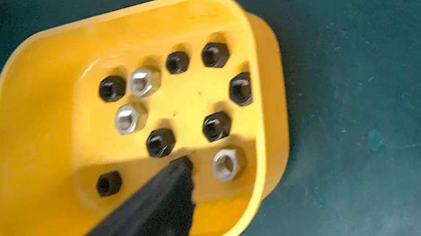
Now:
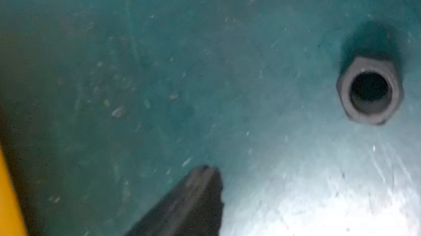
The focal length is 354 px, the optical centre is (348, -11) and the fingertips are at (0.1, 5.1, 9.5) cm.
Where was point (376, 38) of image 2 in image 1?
out of view
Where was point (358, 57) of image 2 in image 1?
out of view
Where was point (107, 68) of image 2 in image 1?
[335, 26]
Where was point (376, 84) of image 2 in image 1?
out of view
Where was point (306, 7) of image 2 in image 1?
out of view
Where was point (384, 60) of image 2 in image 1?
out of view
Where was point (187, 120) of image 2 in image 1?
[373, 56]
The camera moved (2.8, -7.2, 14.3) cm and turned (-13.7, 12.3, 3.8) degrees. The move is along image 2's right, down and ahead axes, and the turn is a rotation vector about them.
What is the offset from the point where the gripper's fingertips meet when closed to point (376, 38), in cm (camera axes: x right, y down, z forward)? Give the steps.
Same point in image 1: out of view, so can't triangulate
Depth by eye ~ 14.8 cm
Right of the camera ~ 1.2 cm
Down from the camera ~ 1.9 cm
From the fingertips = (right, down, depth) - fingertips = (1.2, 1.9, 14.8) - (0.1, 5.1, 9.5) = (1.1, -3.2, 5.3) cm
Between the fingers? no
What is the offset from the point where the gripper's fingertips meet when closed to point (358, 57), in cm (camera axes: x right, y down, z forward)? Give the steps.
Same point in image 1: out of view, so can't triangulate
Depth by eye ~ 13.6 cm
Right of the camera = (x - centre x) * depth / focal length = (358 - 348) * 13.6 / 354 = 0.4 cm
Down from the camera = (y - centre y) * depth / focal length = (57 - (-11)) * 13.6 / 354 = 2.6 cm
From the fingertips = (right, down, depth) - fingertips = (0.4, 2.6, 13.6) - (0.1, 5.1, 9.5) = (0.3, -2.5, 4.1) cm
Between the fingers? no
